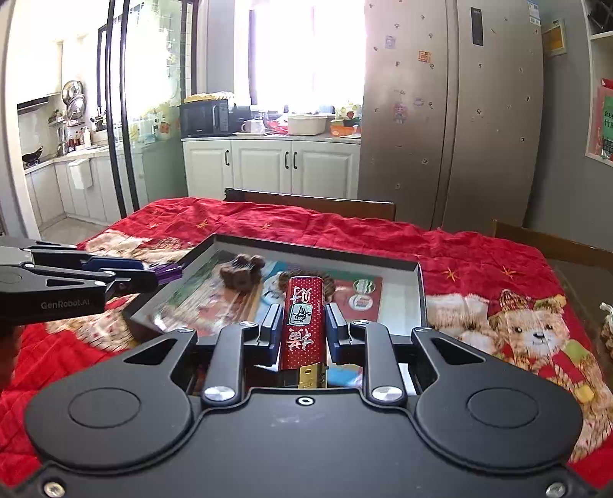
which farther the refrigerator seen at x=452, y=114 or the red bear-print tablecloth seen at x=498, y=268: the refrigerator
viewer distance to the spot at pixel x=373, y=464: 4 centimetres
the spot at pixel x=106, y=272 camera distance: 17 centimetres
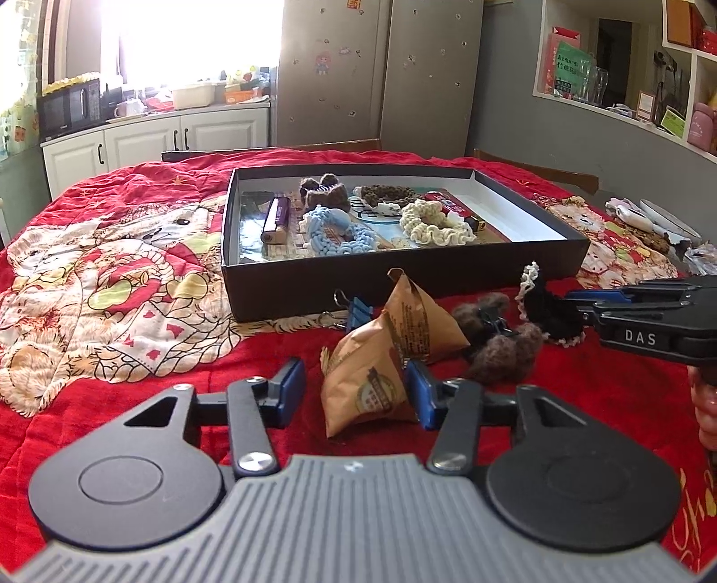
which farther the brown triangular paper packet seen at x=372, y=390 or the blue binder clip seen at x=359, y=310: the blue binder clip
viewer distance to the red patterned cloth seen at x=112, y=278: 22 centimetres
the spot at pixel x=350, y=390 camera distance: 13 centimetres
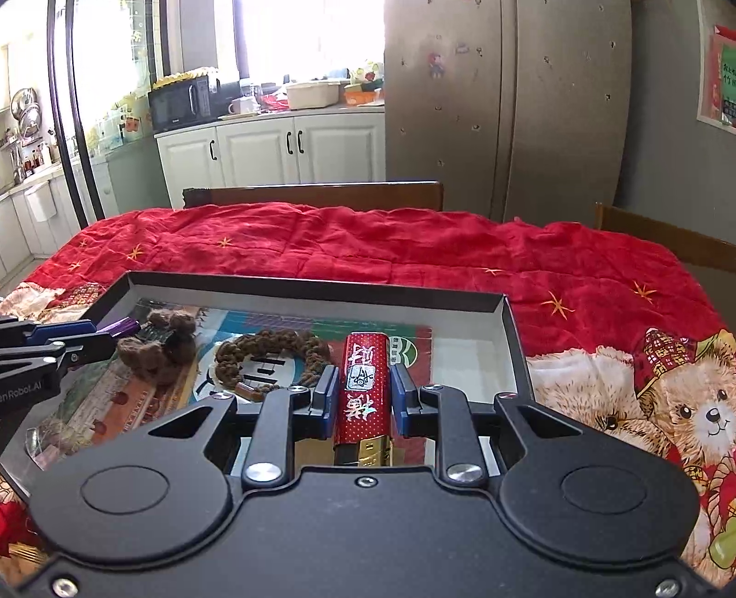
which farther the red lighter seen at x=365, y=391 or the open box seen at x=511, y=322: the open box
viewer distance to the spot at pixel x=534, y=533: 4 centimetres
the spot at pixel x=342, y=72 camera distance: 158 centimetres
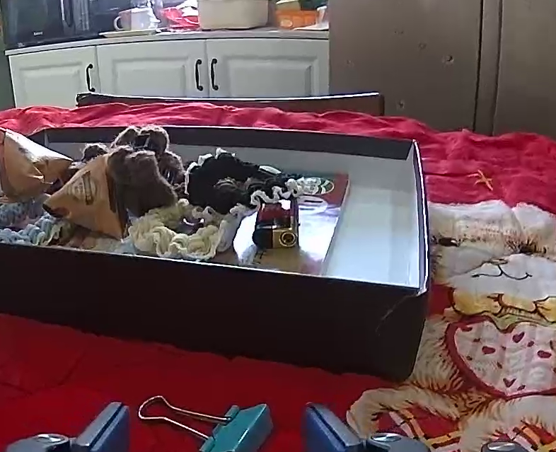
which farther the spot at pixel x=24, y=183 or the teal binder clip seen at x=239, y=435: the spot at pixel x=24, y=183
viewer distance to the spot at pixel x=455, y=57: 126 centimetres
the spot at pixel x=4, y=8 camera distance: 188 centimetres
